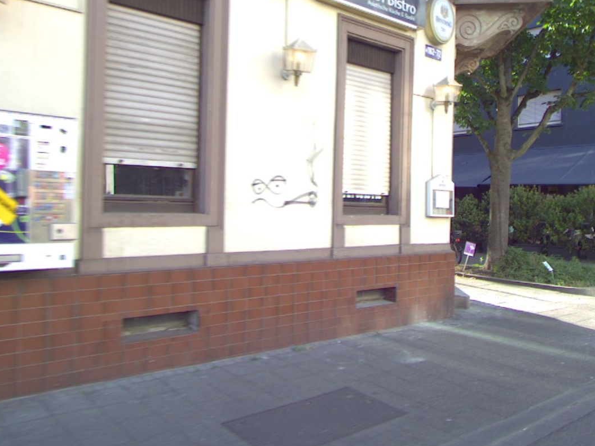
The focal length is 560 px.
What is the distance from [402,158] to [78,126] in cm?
394

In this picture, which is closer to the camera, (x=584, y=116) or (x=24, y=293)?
(x=24, y=293)

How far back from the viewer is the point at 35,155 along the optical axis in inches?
150

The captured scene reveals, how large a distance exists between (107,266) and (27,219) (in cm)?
84

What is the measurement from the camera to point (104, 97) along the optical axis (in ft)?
14.6

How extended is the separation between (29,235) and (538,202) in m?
19.2

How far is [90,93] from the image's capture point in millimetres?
4376

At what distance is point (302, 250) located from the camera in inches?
230

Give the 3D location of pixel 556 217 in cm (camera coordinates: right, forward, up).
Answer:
(866, 1877, 17)

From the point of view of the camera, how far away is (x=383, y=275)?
654 cm

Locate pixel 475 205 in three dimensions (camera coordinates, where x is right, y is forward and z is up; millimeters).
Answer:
(6787, 21408, 648)

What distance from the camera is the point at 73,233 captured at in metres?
4.38

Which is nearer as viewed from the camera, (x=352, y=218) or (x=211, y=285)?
(x=211, y=285)

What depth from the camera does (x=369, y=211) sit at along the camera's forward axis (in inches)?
267

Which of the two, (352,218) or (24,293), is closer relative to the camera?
(24,293)

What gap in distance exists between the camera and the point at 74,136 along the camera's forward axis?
395 cm

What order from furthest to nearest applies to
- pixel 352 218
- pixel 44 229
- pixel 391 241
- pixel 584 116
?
pixel 584 116 → pixel 391 241 → pixel 352 218 → pixel 44 229

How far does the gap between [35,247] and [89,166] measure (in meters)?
0.85

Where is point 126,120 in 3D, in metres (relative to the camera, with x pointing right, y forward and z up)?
(-1.47, 4.75, 0.84)

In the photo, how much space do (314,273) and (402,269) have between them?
1.45 meters

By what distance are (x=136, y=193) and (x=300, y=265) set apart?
1809mm

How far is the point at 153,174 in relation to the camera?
669cm

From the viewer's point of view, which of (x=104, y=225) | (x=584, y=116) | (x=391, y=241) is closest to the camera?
(x=104, y=225)
